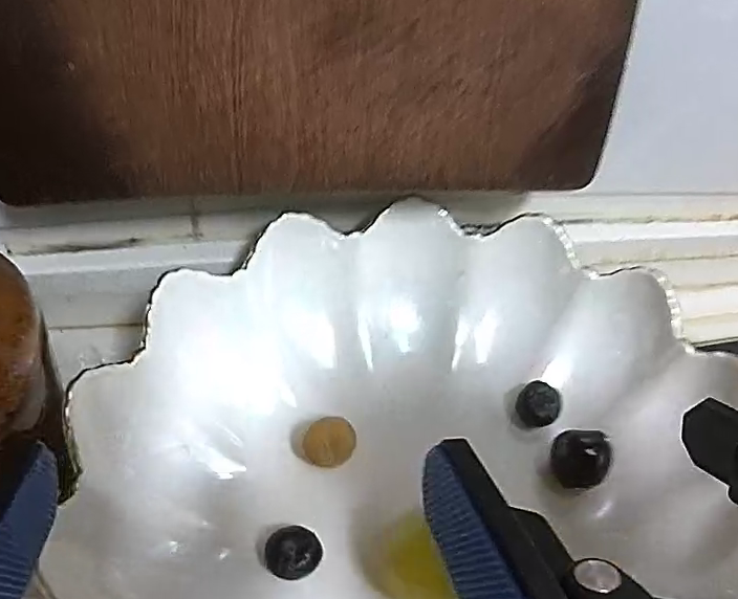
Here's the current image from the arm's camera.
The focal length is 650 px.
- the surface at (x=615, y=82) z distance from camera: 248 mm
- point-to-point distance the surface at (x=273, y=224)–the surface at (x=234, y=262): 37 mm
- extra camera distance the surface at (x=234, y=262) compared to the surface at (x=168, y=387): 60 mm
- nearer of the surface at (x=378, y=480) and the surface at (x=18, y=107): the surface at (x=18, y=107)
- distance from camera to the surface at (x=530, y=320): 315 mm
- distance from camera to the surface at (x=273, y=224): 288 mm
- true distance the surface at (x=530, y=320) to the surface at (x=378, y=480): 108 mm
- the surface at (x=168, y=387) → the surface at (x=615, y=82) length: 226 mm
